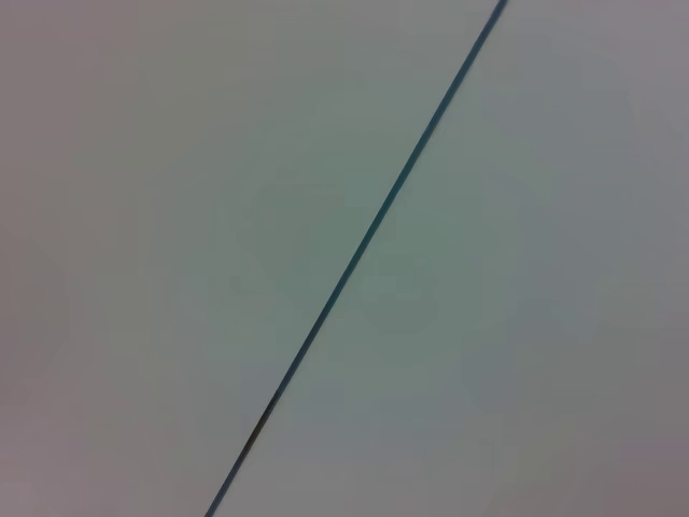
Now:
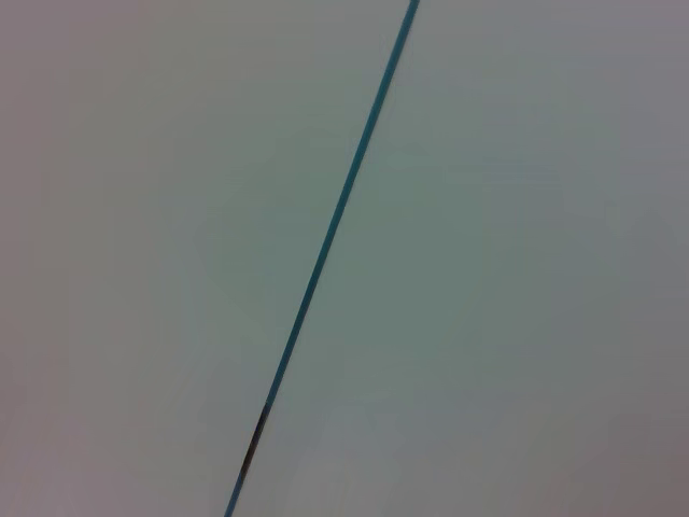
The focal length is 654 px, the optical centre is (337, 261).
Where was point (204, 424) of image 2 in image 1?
[210, 411]
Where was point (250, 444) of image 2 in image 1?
[249, 437]
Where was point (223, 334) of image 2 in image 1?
[244, 328]
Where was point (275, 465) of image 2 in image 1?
[269, 462]
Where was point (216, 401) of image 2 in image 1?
[226, 390]
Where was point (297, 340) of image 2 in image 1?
[311, 345]
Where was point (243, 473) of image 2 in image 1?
[238, 464]
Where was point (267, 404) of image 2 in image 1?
[273, 401]
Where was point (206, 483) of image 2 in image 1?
[201, 468]
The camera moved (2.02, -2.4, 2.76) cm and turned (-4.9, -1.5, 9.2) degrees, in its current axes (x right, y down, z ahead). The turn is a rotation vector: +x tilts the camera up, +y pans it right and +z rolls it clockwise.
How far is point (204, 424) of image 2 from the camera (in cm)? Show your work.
Same point in image 1: (210, 411)
Lens distortion: small
Corrected for the turn = (210, 411) rotated by (4.9, 1.5, -9.2) degrees = (250, 369)
Disparity in y = 369 - 424 = -55 px
Pixels from centre = 369 - 261 = 108 px
Depth = (focal length · move down - pixels from centre · move ahead) / disparity = (654 · (-2.4) - 108 · 2.76) / (-55) = (-1569.6 - 298.08) / (-55) = -1867.68 / (-55) = 34.0 cm
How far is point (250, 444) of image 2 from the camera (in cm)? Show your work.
Same point in image 1: (249, 437)
Lens distortion: small
Corrected for the turn = (249, 437) rotated by (4.9, 1.5, -9.2) degrees = (292, 388)
Disparity in y = 388 - 444 = -56 px
Pixels from centre = 388 - 261 = 127 px
Depth = (focal length · move down - pixels from centre · move ahead) / disparity = (654 · (-2.4) - 127 · 2.76) / (-56) = (-1569.6 - 350.52) / (-56) = -1920.12 / (-56) = 34.3 cm
